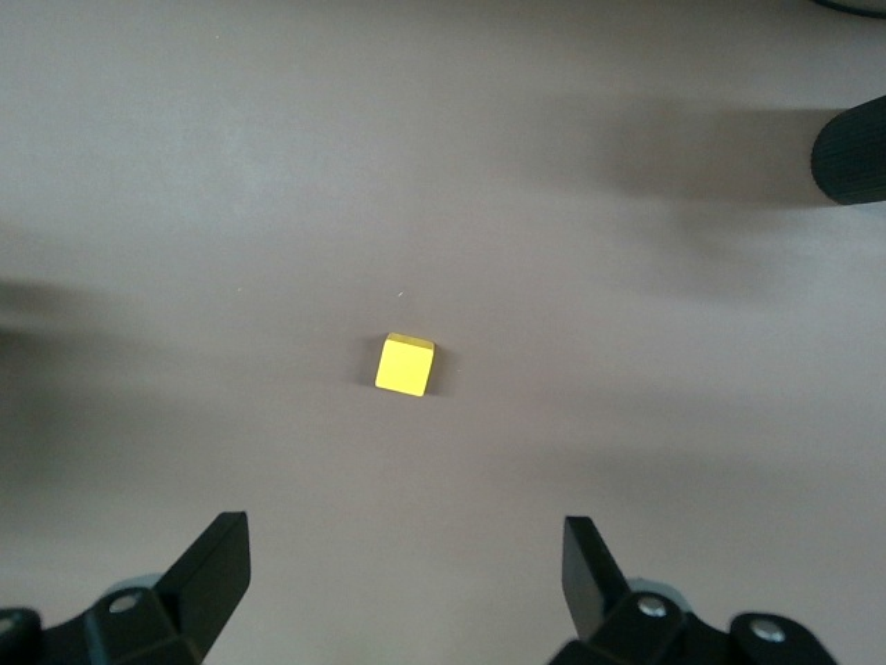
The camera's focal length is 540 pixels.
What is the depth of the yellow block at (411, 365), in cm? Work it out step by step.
Real size ≈ 5.0 cm
Edge pixels: (380, 358), (429, 370)
Size in the image = √((429 − 380)² + (370 − 358)²) = 50 px
Depth = focal length × real size / size in the image = 540 × 5.0 / 50 = 54.0 cm
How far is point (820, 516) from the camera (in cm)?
60.6
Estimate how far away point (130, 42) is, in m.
0.55
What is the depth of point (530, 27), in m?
0.54
